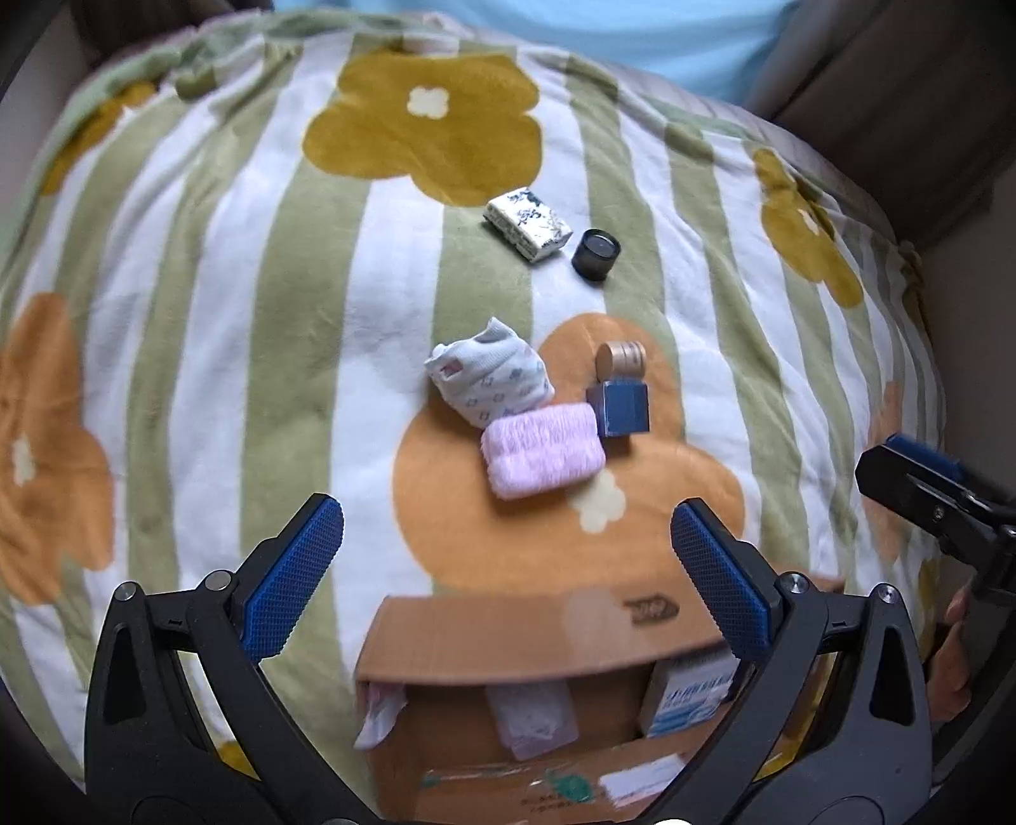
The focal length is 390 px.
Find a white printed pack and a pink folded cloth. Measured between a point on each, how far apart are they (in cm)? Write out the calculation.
White printed pack: at (526, 222), depth ≈ 29.5 cm
Pink folded cloth: at (543, 450), depth ≈ 24.5 cm
Difference across the image ≈ 17.3 cm
Depth difference = 29.5 − 24.5 = 5.0 cm
Straight-line distance = √(difference across the image² + depth difference²) = √(17.3² + 5.0²) = 18.0 cm
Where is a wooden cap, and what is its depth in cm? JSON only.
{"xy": [620, 361], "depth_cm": 27.6}
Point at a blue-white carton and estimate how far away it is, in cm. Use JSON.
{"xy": [688, 702], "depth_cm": 20.7}
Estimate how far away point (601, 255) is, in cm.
30.3
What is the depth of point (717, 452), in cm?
30.2
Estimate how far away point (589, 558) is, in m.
0.26
